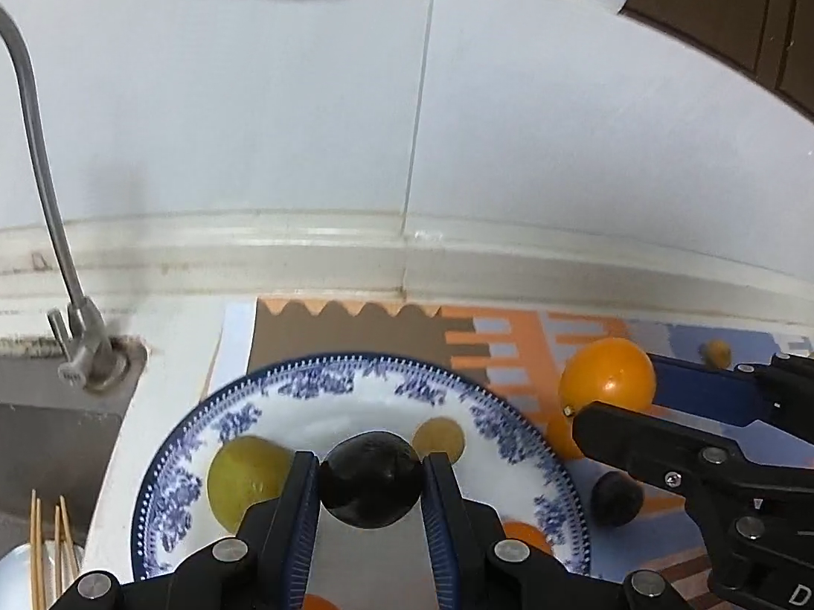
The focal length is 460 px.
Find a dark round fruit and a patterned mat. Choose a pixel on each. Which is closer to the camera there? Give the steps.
Dark round fruit: at (372, 495), depth ≈ 10.8 cm
Patterned mat: at (636, 326), depth ≈ 34.8 cm
Compare the depths: 10.8 < 34.8
Closer: dark round fruit
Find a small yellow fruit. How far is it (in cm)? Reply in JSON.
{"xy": [439, 440], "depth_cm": 22.6}
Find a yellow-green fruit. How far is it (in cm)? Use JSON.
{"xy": [245, 480], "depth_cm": 17.4}
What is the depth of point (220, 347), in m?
0.297
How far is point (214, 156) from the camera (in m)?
0.287
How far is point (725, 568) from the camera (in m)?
0.065
